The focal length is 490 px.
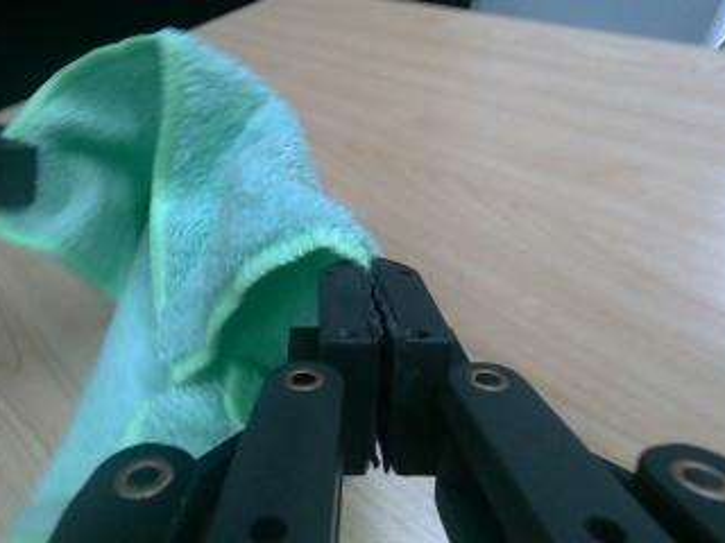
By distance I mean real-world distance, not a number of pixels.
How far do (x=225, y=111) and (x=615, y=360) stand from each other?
180mm

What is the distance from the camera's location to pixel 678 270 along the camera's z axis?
242mm

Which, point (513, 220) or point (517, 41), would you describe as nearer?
point (513, 220)

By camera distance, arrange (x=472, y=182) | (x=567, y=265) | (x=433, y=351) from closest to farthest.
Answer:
(x=433, y=351) < (x=567, y=265) < (x=472, y=182)

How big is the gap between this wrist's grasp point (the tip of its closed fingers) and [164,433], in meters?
0.074

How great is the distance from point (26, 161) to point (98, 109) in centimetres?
3.1

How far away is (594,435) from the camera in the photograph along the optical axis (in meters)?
0.185

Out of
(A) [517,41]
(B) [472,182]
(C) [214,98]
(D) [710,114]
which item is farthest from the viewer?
(A) [517,41]

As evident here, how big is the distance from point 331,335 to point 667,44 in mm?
469

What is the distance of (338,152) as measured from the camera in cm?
33.1

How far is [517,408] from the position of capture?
66mm

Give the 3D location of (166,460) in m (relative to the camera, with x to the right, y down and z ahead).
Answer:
(-0.023, 0.022, 0.056)

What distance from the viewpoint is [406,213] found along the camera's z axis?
0.282 metres

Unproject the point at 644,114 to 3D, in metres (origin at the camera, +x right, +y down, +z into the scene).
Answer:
(0.188, -0.106, 0.344)

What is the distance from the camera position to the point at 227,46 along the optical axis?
48.7 cm

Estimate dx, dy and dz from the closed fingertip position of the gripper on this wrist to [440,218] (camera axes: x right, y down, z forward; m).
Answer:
(0.043, -0.036, 0.164)

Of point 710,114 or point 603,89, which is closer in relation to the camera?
point 710,114

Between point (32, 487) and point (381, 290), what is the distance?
17.1 cm

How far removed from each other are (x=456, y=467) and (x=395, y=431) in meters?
0.012

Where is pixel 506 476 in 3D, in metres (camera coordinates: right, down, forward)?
(0.016, 0.022, 0.055)

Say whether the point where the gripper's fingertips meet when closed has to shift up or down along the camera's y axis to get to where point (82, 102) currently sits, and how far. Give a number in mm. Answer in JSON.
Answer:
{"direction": "up", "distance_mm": 67}

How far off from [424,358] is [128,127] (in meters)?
0.152

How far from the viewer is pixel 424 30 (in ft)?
1.576

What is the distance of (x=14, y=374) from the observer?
21.4cm

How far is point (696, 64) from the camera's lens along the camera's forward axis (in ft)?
1.283

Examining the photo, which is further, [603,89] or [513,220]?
[603,89]

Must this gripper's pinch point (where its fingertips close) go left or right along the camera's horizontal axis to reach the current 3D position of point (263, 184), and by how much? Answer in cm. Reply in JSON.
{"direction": "left", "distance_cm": 2.7}
